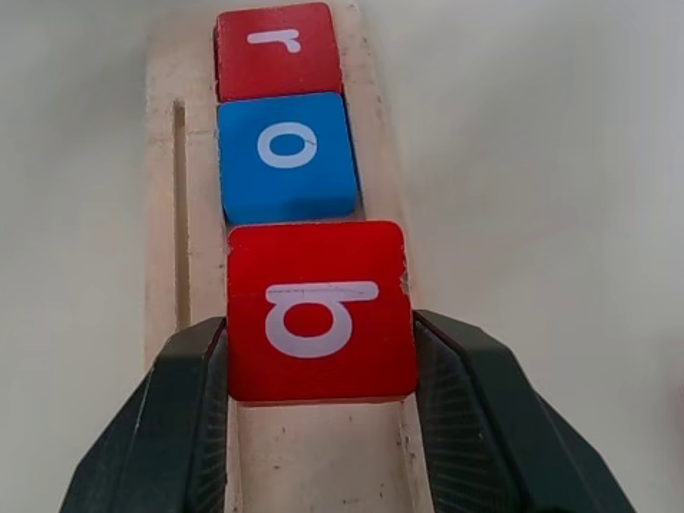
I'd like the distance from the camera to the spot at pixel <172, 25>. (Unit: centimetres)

16.3 centimetres.

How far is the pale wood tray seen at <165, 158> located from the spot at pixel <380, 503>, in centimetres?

9.5 centimetres.

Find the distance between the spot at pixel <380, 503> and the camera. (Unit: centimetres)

10.7 centimetres.

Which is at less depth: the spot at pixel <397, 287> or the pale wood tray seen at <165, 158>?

The spot at pixel <397, 287>.

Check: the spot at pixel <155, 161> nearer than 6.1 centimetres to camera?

No.

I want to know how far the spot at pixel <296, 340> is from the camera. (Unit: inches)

3.7 inches.

